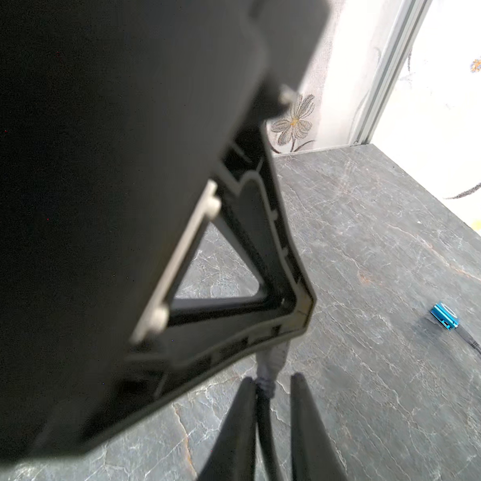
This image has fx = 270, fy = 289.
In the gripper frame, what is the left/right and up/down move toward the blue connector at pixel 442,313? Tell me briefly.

Go 209 mm to the right and 143 mm down.

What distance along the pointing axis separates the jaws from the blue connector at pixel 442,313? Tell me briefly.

About 197 mm.

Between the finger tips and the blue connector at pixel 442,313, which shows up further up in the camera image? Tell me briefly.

The blue connector at pixel 442,313 is further up in the camera image.

